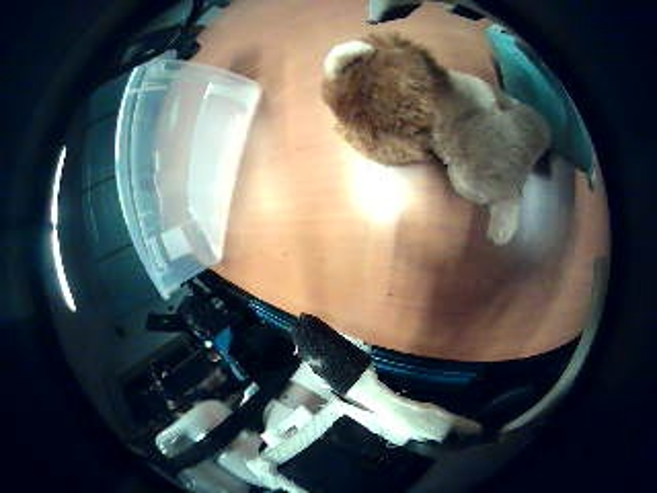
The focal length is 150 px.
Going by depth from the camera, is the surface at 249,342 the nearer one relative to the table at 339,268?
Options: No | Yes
No
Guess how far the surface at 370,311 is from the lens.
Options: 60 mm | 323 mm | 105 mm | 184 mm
184 mm
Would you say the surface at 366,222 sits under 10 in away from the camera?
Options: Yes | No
Yes
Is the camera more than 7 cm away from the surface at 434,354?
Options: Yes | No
Yes
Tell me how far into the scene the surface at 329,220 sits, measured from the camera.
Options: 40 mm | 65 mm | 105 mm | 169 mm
169 mm
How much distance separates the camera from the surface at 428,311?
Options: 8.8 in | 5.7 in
5.7 in
